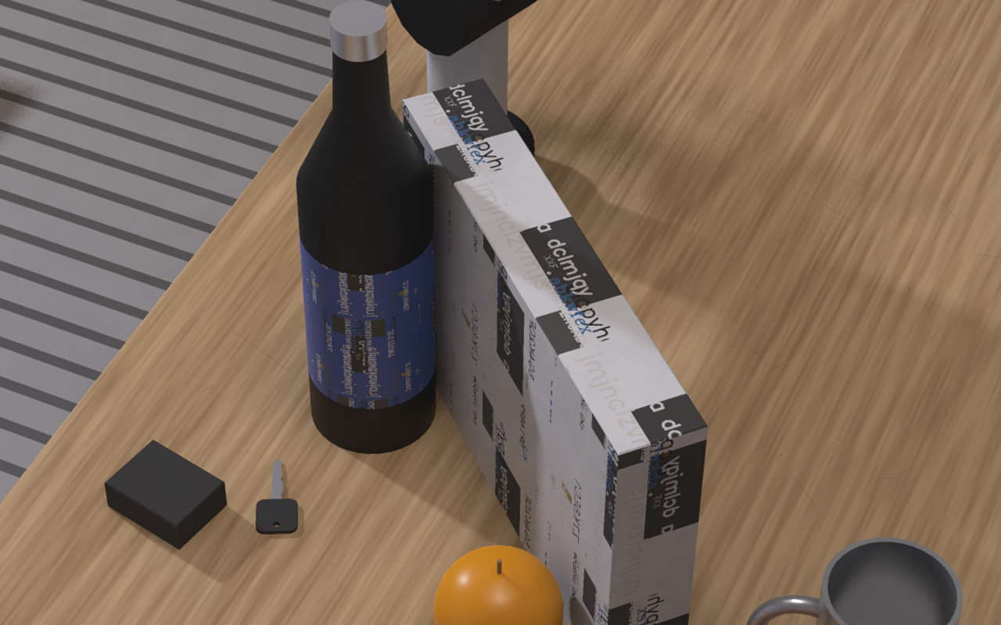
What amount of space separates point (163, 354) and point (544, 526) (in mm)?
297

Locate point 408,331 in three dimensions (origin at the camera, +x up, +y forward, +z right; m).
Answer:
(-0.011, 1.439, -0.052)

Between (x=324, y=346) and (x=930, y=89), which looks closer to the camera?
(x=324, y=346)

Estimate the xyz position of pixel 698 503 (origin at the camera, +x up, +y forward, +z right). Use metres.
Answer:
(-0.099, 1.298, 0.102)

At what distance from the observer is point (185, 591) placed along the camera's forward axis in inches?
56.21

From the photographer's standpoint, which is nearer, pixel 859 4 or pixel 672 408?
pixel 672 408

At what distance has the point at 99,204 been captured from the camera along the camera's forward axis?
9.468ft

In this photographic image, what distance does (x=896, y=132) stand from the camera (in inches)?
67.32

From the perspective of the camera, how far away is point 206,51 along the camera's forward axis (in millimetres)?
3079

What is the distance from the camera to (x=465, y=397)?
4.859 ft

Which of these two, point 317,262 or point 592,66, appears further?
point 592,66

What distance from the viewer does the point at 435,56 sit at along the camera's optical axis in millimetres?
1576

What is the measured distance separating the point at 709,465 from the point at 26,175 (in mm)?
1593

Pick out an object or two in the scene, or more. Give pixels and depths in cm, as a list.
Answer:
- block [166,494]: 145.0 cm
- box [556,375]: 130.2 cm

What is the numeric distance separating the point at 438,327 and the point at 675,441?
0.909ft

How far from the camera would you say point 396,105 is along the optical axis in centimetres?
172.5

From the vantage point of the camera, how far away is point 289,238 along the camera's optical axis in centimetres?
163.2

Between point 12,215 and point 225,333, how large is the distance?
1.362 m
